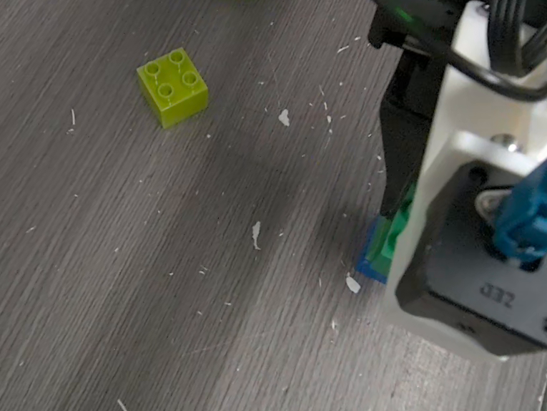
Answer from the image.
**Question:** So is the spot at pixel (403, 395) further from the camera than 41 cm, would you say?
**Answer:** No.

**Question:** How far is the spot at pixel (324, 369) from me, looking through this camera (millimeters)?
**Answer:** Roughly 253 mm.

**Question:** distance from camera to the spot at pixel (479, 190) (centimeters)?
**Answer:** Roughly 11.2 cm.

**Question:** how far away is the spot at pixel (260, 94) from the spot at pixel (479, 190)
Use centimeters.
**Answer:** Roughly 21.5 cm.

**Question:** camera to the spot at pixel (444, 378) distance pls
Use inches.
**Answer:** Roughly 10.3 in.

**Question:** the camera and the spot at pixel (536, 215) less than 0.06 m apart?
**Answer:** No.

